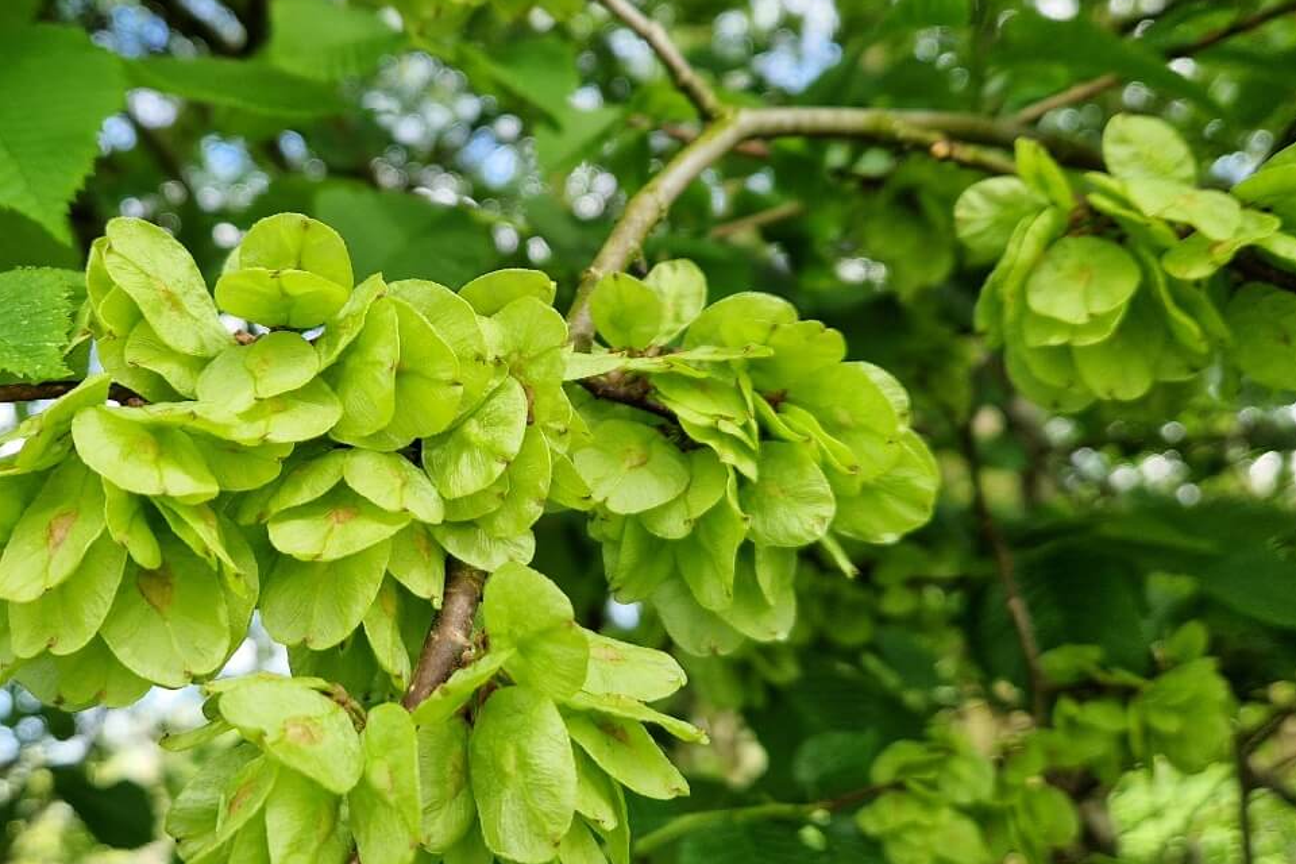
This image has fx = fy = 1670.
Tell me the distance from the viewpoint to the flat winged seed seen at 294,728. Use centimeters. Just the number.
18.1
